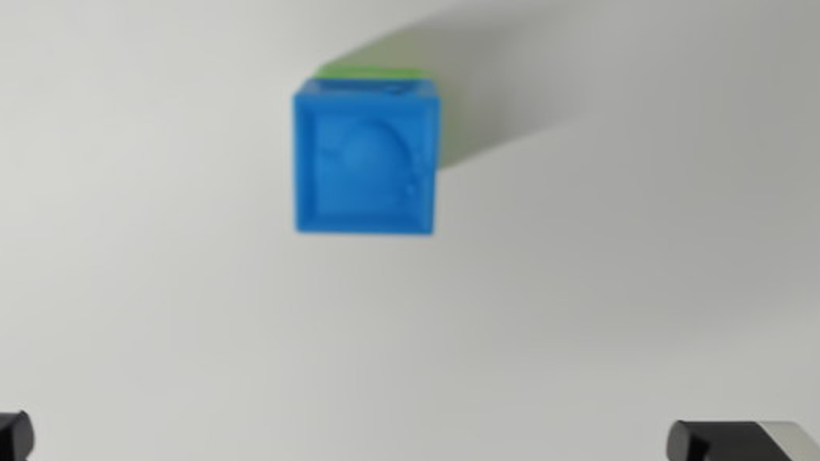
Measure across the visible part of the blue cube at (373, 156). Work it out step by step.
Real span ≈ 5.3 cm
Opposite edges: (295, 156), (438, 156)
Span in pixels = 438 - 295 = 143 px
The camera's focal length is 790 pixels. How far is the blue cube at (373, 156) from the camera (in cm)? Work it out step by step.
Depth = focal length × real span / span in pixels = 790 × 5.3 / 143 = 29.3 cm
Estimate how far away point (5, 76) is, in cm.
38.7
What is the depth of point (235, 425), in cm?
44.1
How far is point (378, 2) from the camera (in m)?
0.374
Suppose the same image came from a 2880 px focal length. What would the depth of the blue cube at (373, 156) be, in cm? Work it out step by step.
Depth = focal length × real span / span in pixels = 2880 × 5.3 / 143 = 106.7 cm
